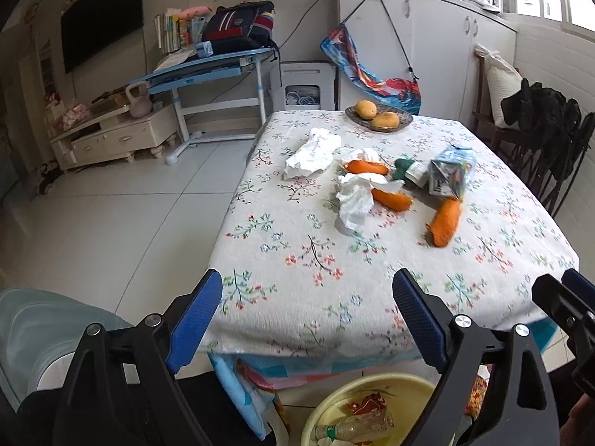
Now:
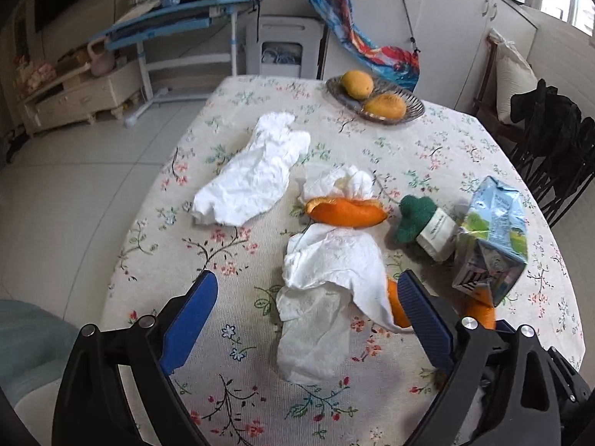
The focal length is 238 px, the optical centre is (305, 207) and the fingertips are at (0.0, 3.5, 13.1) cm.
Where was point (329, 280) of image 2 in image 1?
[360, 181]
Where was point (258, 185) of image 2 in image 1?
[317, 158]
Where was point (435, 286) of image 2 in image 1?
[421, 200]
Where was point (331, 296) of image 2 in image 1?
[361, 188]
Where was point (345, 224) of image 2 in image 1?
[365, 172]
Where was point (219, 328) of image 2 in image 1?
[305, 216]
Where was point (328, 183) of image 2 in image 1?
[354, 155]
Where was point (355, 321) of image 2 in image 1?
[377, 211]
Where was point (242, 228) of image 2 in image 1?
[310, 179]
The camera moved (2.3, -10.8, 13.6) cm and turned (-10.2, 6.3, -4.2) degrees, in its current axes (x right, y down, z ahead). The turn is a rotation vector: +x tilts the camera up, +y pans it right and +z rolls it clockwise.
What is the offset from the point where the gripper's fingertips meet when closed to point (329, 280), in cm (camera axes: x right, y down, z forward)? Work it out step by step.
Same point in image 1: (360, 181)
Lens distortion: small
Corrected for the turn = (360, 181) rotated by (10.2, -6.3, 4.2) degrees = (338, 141)
Shift in y = 141 − 280 = -139 px
Pixels from centre = 141 − 207 = -66 px
Depth = (focal length × move down − pixels from centre × move ahead) / shift = (238 × (-10.8) − (-66) × 13.6) / (-139) = (-2570.4 − (-897.6)) / (-139) = -1672.8 / (-139) = 12.0 cm
Right of the camera = (x − centre x) × depth / focal length = (329 − 305) × 12.0 / 238 = 1.2 cm
Down from the camera = (y − centre y) × depth / focal length = (280 − 207) × 12.0 / 238 = 3.7 cm
From the fingertips = (right, down, depth) − fingertips = (1.2, 3.7, 12.0) − (0.0, 3.5, 13.1) = (1.2, 0.2, -1.1) cm
Between the fingers? yes
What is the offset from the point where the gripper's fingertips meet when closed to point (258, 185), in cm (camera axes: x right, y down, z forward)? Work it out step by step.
Same point in image 1: (317, 158)
Lens distortion: small
Corrected for the turn = (317, 158) rotated by (10.2, -6.3, 4.2) degrees = (296, 112)
Shift in y = 112 − 185 = -73 px
Pixels from centre = 112 − 207 = -95 px
Depth = (focal length × move down − pixels from centre × move ahead) / shift = (238 × (-10.8) − (-95) × 13.6) / (-73) = (-2570.4 − (-1292)) / (-73) = -1278.4 / (-73) = 17.5 cm
Right of the camera ≈ -3.6 cm
Down from the camera ≈ -1.7 cm
From the fingertips = (right, down, depth) − fingertips = (-3.6, -1.7, 17.5) − (0.0, 3.5, 13.1) = (-3.6, -5.2, 4.4) cm
Between the fingers? no
